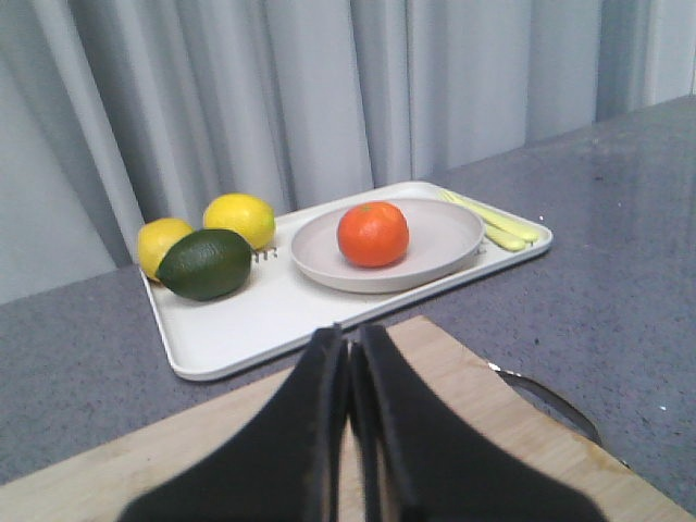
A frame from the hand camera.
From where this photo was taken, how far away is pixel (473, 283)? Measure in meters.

0.484

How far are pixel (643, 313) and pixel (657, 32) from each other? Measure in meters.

0.740

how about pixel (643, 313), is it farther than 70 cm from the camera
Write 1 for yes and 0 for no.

0

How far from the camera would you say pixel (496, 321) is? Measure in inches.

16.7

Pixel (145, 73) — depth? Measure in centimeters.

56.4

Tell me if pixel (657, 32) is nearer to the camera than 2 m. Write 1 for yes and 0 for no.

1

